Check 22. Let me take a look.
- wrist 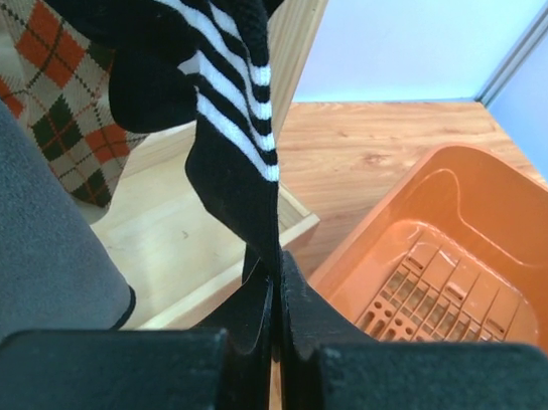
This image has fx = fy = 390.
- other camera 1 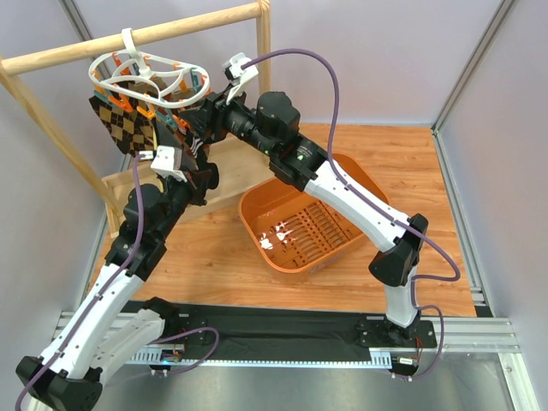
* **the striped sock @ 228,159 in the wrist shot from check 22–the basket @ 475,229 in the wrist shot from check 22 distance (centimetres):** 53
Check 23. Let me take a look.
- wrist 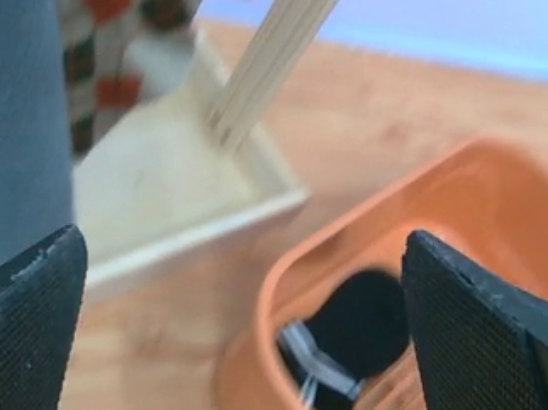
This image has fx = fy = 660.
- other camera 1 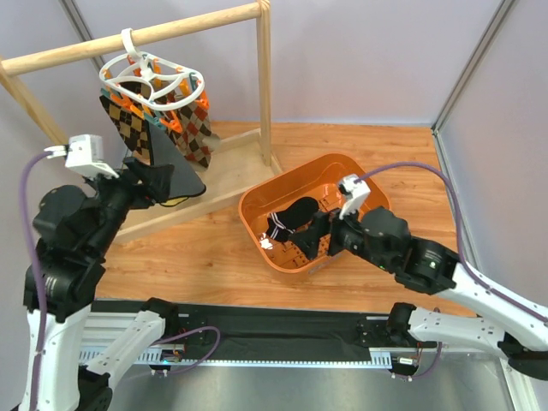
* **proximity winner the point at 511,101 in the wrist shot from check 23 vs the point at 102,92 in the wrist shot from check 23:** point at 102,92 in the wrist shot from check 23
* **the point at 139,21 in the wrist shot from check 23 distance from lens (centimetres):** 39
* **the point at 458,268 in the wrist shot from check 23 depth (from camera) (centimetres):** 12
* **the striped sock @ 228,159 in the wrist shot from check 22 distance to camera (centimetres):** 10
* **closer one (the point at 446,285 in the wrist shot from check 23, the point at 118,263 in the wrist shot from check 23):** point at 446,285 in the wrist shot from check 23
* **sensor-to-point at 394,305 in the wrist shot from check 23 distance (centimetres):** 66
